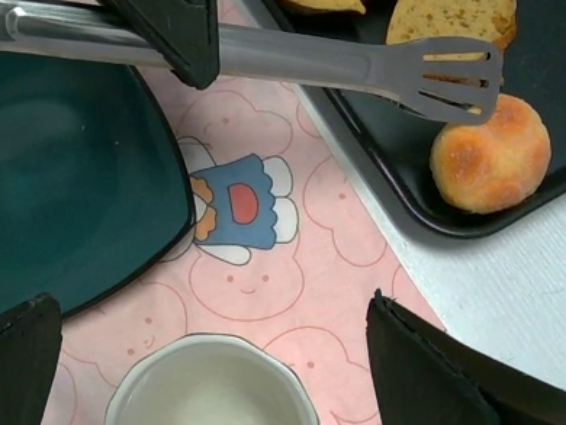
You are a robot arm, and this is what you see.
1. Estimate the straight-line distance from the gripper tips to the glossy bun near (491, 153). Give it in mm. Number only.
226
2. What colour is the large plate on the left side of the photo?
Dark green
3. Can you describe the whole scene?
Metal tongs reach across the top of the view towards a black tray holding a round bun and other bread-like pieces. A dark plate sits on the left and a pale round container is at the bottom, on a pink cloth printed with cartoon characters. Black gripper fingers show at the lower left and lower right edges.
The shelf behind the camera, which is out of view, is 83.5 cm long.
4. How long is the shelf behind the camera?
83.5 cm
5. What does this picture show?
A robot gripper's view of a table with a plate, metal tongs, a pale round container and a dark tray of baked goods.
